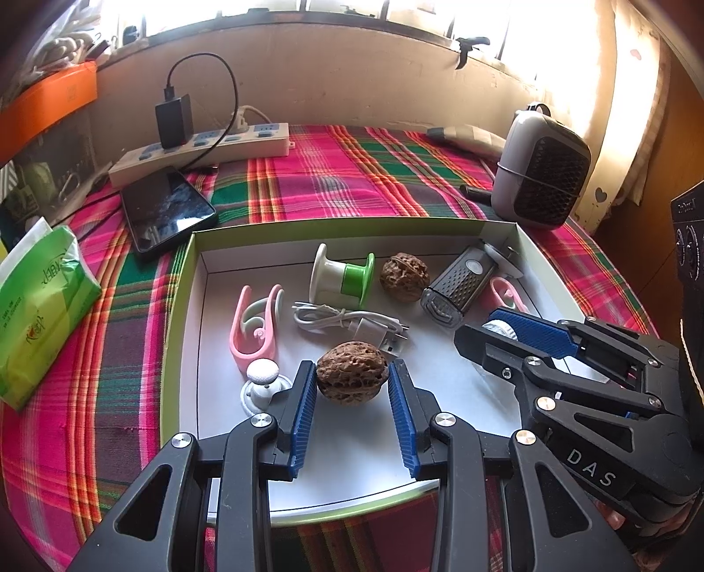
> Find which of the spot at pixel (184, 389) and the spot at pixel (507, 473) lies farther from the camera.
The spot at pixel (184, 389)
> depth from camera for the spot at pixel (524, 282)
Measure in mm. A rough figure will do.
About 191 millimetres
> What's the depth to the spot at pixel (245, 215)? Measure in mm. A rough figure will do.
About 201 millimetres
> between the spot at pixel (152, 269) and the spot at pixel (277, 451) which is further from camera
The spot at pixel (152, 269)
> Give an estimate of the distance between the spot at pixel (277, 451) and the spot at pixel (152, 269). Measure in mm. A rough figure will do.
About 167 millimetres
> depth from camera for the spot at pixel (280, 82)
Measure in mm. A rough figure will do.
About 335 millimetres
